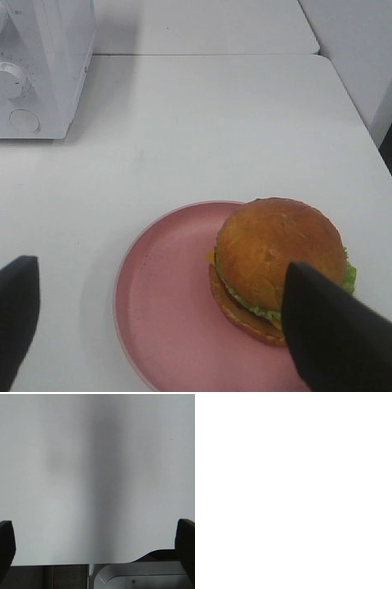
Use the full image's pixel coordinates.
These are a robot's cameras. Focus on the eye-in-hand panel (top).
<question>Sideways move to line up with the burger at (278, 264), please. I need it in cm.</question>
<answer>Right: 8.3 centimeters.</answer>
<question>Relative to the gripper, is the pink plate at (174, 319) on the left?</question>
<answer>No.</answer>
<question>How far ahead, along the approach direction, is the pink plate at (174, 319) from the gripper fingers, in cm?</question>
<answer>19.3 centimeters.</answer>
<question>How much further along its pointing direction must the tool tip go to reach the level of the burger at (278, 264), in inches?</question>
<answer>5.9 inches.</answer>
